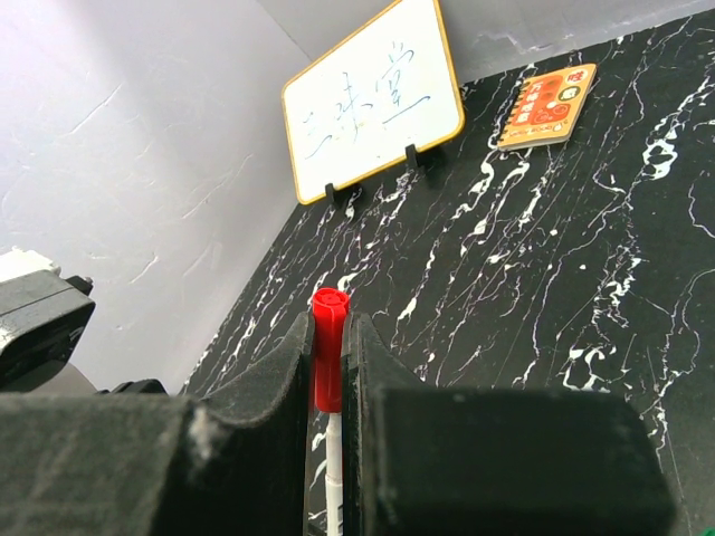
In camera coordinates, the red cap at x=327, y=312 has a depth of 13.9cm.
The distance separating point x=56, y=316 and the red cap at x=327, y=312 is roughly 9.5cm.
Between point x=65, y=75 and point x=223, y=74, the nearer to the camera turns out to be point x=65, y=75.
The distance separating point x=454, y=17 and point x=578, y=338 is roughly 46.8cm.
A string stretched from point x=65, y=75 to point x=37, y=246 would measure 23.7cm.
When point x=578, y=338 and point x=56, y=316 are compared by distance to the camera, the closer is point x=56, y=316.
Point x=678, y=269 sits 29.4cm from the camera.
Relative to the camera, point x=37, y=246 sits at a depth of 59.6cm.
